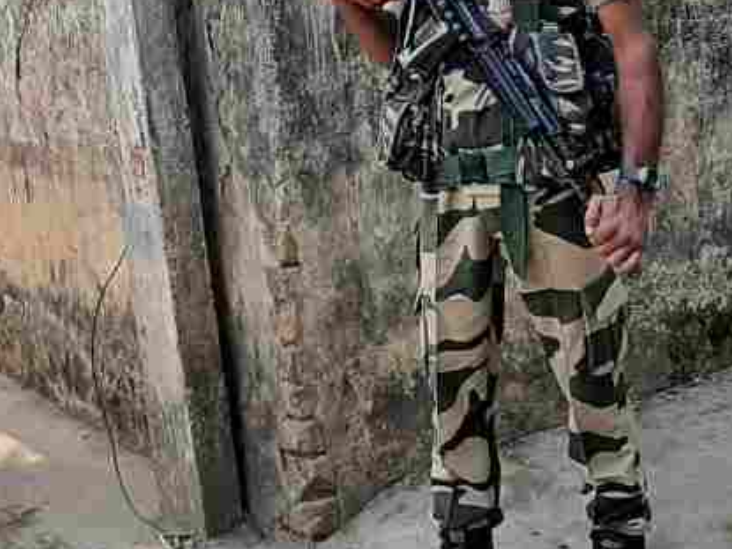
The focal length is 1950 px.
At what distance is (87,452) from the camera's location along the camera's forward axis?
5.41 m

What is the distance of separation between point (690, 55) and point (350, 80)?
1.03 meters

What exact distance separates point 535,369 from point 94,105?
4.61ft

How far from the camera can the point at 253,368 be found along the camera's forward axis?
435 centimetres

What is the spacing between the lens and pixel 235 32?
4150 mm

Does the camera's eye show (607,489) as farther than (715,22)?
No

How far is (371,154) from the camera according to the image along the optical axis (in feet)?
14.0

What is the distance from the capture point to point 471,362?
3.60 meters

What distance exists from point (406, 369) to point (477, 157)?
106 centimetres

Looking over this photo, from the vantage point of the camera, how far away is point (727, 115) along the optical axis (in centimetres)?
494

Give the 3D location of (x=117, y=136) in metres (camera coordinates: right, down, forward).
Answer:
(-0.58, -0.32, 4.55)

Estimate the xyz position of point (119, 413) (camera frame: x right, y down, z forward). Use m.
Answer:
(-0.68, 0.38, 5.32)

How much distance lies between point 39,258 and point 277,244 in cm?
174

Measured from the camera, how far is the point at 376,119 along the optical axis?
14.0 ft

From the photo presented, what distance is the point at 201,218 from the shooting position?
4.34 metres

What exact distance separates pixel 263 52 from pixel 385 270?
0.58 metres

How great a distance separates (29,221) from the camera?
5739mm

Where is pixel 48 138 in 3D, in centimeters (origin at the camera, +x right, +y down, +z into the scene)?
(-90, -38, 547)

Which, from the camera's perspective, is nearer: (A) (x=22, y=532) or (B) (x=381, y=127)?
(B) (x=381, y=127)

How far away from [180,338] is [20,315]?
5.78ft
